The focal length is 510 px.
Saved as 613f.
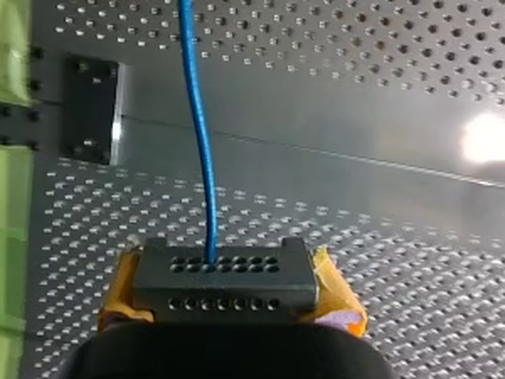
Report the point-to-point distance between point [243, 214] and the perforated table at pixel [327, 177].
Approx. 3.5 inches

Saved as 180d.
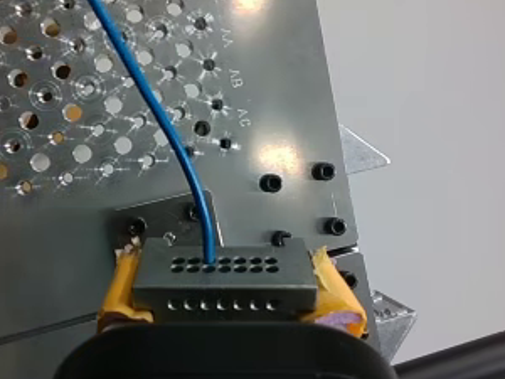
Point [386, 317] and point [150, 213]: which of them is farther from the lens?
Point [386, 317]

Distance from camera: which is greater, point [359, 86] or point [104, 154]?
Point [359, 86]

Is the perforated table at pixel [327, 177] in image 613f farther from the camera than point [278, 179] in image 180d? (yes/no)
Yes

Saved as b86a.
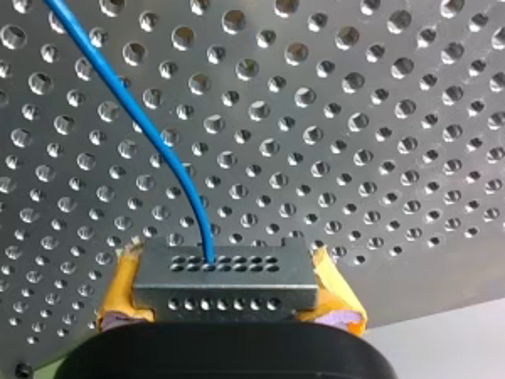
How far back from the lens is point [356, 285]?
Approx. 11.9 inches

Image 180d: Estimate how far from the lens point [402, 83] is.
Approx. 11.9 inches

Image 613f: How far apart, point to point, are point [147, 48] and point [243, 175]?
Approx. 5.9 inches

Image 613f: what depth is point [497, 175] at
Approx. 18.6 inches

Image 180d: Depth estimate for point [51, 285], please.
Approx. 9.5 inches

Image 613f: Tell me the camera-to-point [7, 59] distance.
Approx. 18.7 inches

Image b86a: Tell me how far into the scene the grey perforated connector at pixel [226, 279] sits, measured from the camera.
Approx. 4.5 inches

